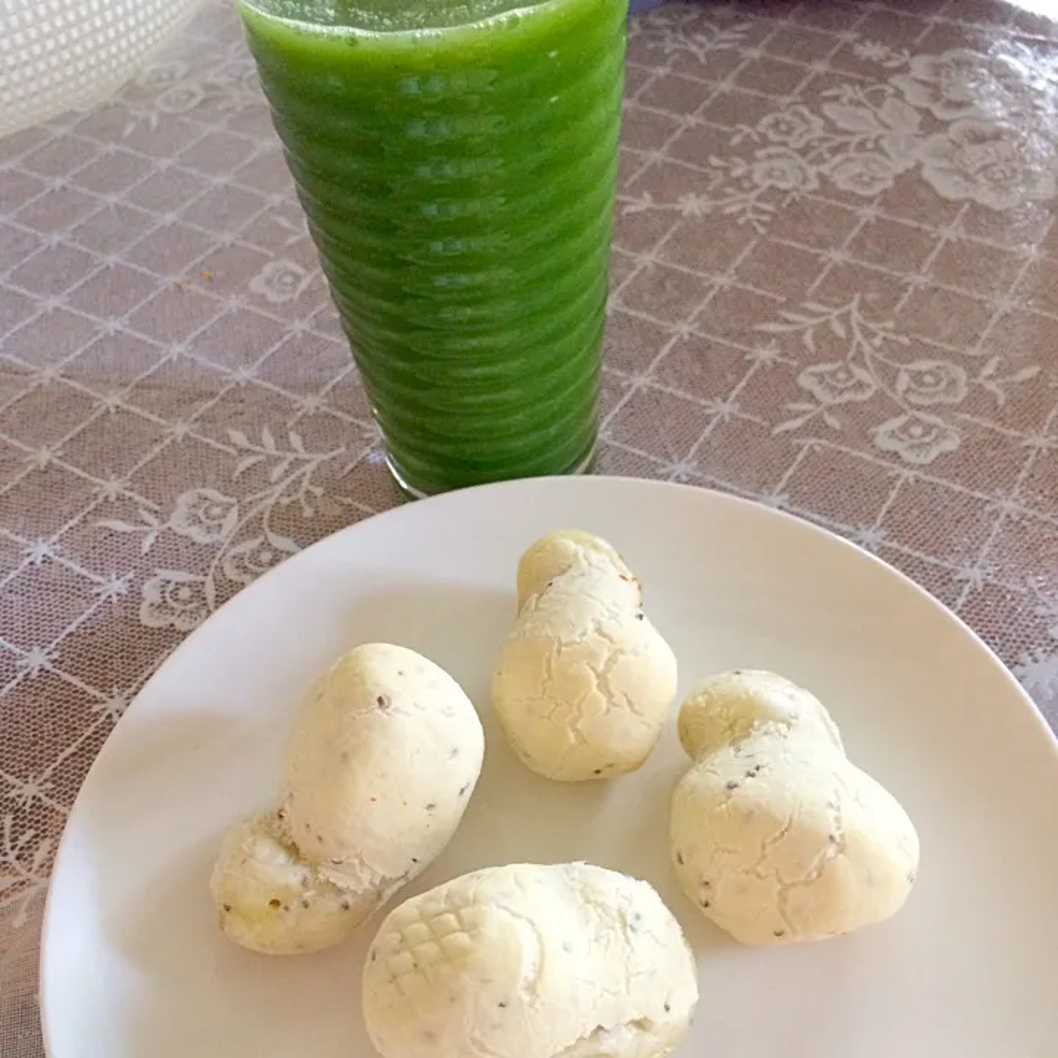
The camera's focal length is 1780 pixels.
camera-to-surface at x=177, y=372 distance:
0.558 m
the glass base camera distance:
0.513 m
camera proximity the surface at x=778, y=357 vs the surface at x=957, y=758:
the surface at x=957, y=758
